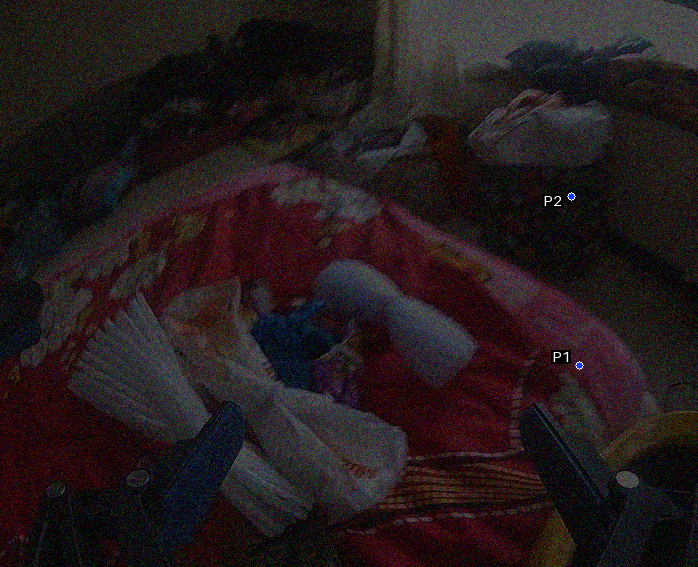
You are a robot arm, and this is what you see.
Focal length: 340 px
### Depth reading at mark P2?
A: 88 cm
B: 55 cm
A

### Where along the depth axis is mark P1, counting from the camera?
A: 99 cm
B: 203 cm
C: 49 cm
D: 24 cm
D

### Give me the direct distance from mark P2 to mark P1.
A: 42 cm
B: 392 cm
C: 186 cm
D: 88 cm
D

